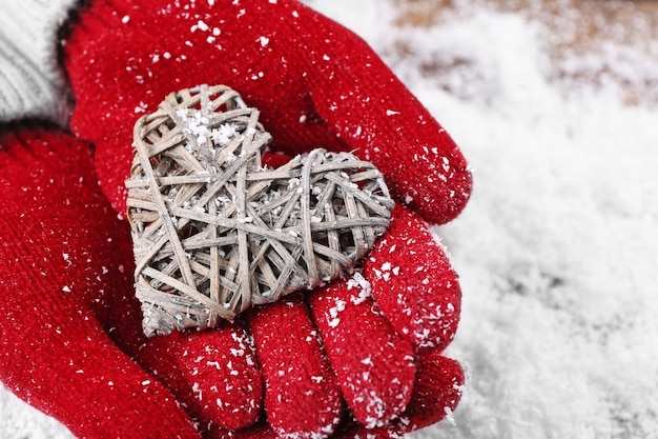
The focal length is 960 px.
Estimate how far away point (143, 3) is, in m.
0.41
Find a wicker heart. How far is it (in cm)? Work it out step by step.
Location: (238, 212)
Opposite edges: (128, 207), (389, 218)
Size in pixels = sqrt((389 - 128)^2 + (218 - 207)^2) = 261 px
Physical size ≈ 9.3 cm
Distance = focal length * physical size / size in pixels = 960 * 9.3 / 261 = 34.2 cm
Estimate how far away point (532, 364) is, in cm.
42.3
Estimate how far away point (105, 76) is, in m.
0.40
